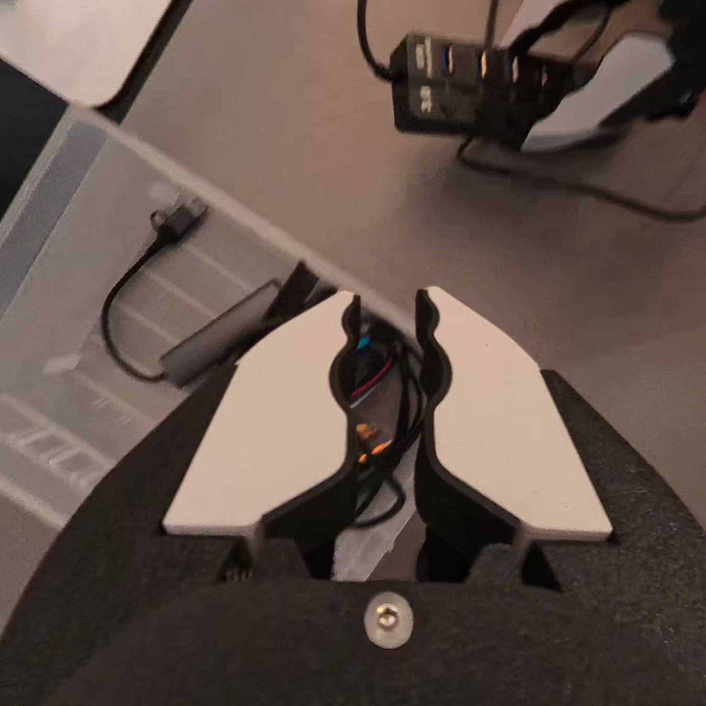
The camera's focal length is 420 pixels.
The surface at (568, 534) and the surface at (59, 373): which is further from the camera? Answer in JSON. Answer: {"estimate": "surface at (59, 373)"}
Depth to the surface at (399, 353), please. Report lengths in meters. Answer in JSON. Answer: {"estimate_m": 0.316}
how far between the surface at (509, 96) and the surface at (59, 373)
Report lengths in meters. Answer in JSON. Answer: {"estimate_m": 0.380}
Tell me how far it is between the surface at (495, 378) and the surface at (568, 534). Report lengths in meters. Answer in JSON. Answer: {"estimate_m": 0.035}
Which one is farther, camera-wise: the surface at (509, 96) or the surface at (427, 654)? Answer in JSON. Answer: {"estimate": "surface at (509, 96)"}
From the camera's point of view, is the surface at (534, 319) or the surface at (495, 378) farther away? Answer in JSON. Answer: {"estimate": "surface at (534, 319)"}
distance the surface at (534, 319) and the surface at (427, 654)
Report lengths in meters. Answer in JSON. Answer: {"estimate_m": 0.301}
